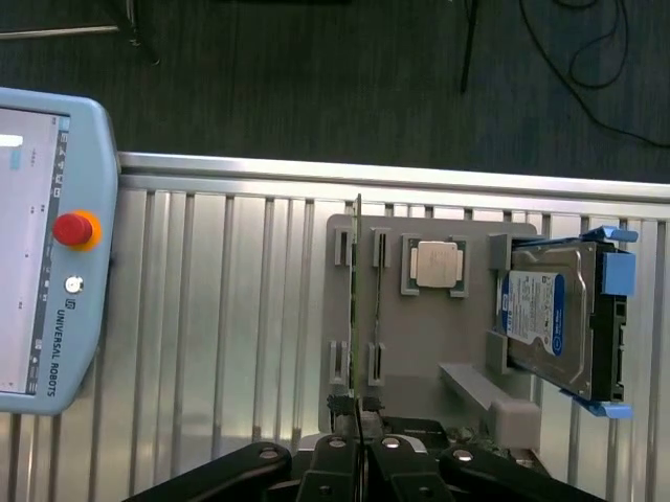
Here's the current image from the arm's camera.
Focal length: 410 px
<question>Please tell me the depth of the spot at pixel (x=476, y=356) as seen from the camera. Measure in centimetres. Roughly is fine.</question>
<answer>40 centimeters</answer>
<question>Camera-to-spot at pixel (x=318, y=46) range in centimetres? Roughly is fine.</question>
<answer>127 centimeters</answer>
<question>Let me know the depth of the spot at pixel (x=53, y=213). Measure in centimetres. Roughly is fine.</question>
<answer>38 centimeters</answer>
